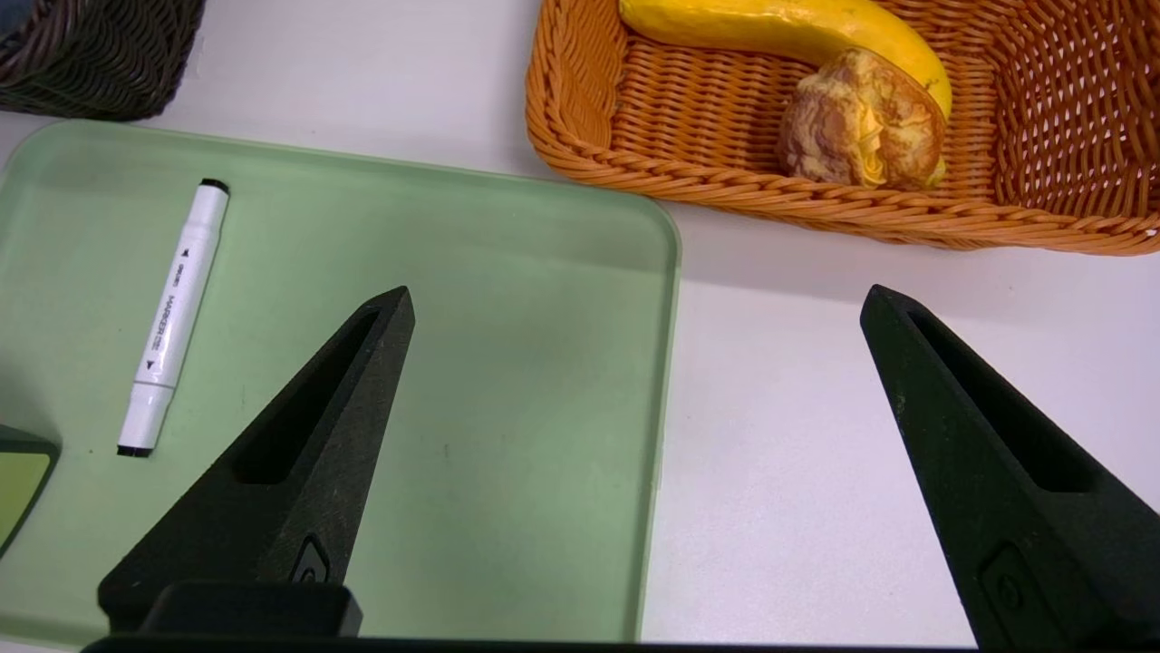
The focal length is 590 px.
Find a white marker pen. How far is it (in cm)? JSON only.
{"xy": [176, 313], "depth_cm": 30.7}
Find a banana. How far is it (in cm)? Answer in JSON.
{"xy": [787, 27], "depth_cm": 32.2}
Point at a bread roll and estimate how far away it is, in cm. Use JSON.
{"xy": [856, 122], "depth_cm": 27.0}
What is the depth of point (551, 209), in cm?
34.3
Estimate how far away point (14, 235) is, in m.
0.330
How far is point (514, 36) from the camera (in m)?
0.376
